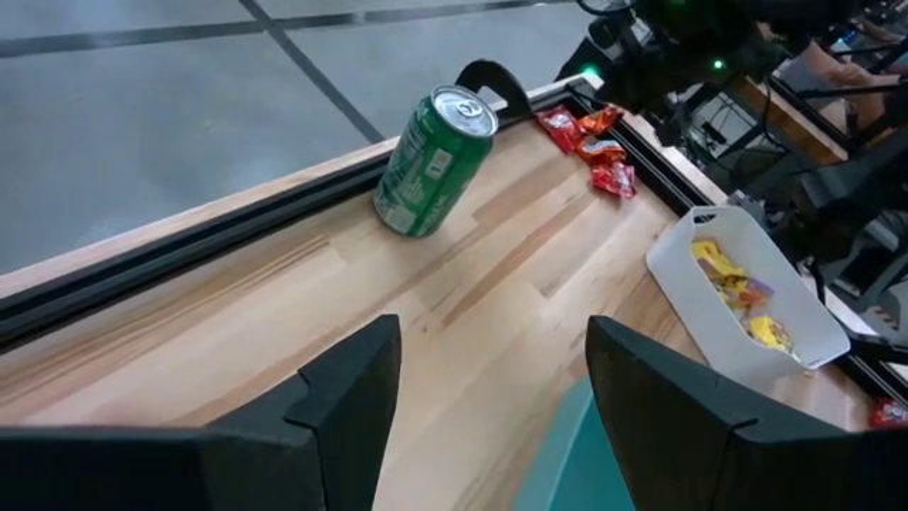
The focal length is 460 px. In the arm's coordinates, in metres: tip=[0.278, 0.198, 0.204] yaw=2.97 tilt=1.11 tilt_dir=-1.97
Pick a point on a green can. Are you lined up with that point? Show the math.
Green can: pixel (432, 162)
Spot straight below the gripper: below the image
Error right in the image ≈ 0.020 m
Error up in the image ≈ 0.216 m
Image right, in the arm's axes = (cos(yaw), sin(yaw)) = (cos(2.97), sin(2.97)) = (-0.985, 0.171)
Image up, in the arm's axes = (-sin(yaw), cos(yaw)) = (-0.171, -0.985)
Move = error right · image right + error up · image up = 0.020 · (-0.985, 0.171) + 0.216 · (-0.171, -0.985) = (-0.057, -0.209) m
New position = tip + move = (0.278, 0.198) + (-0.057, -0.209) = (0.221, -0.011) m
Length of the move = √((-0.057)² + (-0.209)²) = 0.217 m
Lined up (within 0.02 m)? 0.217 ≥ 0.02, so no
